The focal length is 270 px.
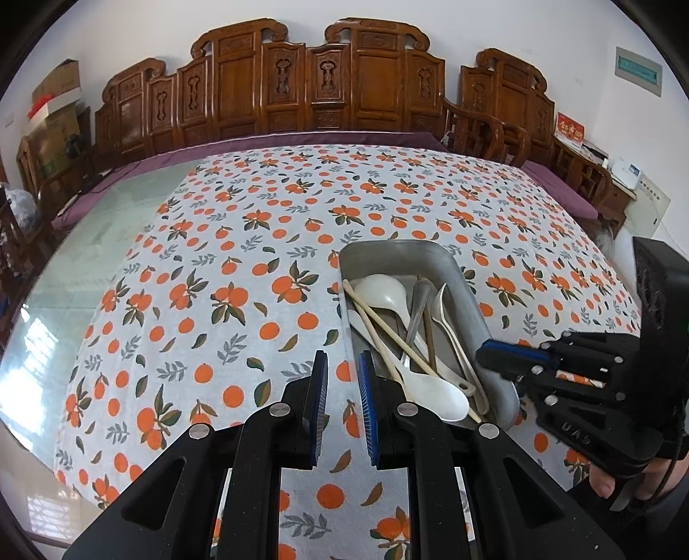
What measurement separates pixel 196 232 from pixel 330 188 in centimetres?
25.0

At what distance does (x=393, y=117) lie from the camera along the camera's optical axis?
1091 mm

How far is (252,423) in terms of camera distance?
2.83 inches

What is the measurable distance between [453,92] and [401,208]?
1.24 metres

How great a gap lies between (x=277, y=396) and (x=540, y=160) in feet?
5.97

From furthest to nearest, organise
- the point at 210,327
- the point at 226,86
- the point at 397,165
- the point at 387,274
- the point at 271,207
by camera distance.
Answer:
the point at 226,86 > the point at 397,165 > the point at 271,207 > the point at 387,274 > the point at 210,327

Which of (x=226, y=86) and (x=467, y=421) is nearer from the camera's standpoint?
(x=467, y=421)

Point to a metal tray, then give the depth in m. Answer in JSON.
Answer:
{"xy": [388, 249], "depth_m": 0.281}

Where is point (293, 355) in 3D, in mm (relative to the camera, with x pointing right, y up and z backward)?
(-48, -59, -243)

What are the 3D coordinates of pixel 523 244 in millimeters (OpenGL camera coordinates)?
(313, 84, -380)

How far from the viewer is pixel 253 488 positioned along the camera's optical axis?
48mm

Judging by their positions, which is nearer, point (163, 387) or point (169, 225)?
point (163, 387)

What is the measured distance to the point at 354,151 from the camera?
60.3cm

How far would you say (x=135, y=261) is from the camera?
32.5 cm

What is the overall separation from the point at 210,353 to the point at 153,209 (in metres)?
0.40

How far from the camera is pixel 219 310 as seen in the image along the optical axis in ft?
0.90

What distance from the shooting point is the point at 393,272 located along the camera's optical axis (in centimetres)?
30.4

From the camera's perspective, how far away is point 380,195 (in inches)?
17.60
